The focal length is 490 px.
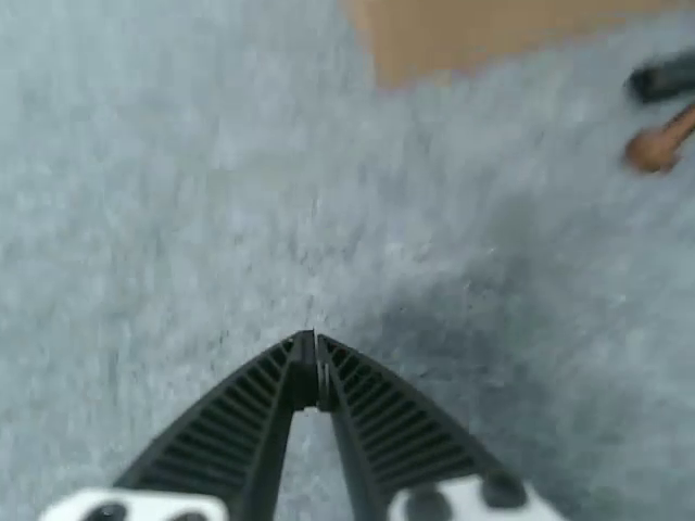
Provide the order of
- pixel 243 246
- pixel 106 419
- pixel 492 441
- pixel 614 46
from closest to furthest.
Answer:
pixel 492 441 < pixel 106 419 < pixel 243 246 < pixel 614 46

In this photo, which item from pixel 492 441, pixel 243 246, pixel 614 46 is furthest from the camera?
pixel 614 46

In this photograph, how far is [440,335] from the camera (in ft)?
0.632

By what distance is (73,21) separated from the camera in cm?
30.8

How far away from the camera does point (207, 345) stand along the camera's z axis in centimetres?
20.2

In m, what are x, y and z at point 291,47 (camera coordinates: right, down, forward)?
(-0.030, -0.119, 0.274)

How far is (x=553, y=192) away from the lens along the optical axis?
21.4cm

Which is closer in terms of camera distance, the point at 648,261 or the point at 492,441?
the point at 492,441

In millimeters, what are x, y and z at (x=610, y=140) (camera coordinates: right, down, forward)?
(120, -54, 223)

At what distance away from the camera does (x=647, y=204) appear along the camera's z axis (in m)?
0.207

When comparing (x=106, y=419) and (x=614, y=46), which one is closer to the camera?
(x=106, y=419)

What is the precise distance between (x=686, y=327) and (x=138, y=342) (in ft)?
0.708

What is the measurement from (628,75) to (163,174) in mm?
232

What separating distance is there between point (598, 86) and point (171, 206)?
214mm

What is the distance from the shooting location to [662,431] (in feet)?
0.554

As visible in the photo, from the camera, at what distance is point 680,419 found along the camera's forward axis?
0.558 ft

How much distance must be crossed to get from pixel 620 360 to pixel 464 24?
157 mm

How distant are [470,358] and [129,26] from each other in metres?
0.277

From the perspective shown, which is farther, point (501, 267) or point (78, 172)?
point (78, 172)

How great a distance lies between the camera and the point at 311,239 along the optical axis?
218 millimetres

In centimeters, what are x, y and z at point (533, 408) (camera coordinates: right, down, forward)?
(6.8, 5.3, 17.7)

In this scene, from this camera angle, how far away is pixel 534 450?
17.1 cm

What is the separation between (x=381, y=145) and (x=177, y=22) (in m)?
0.158
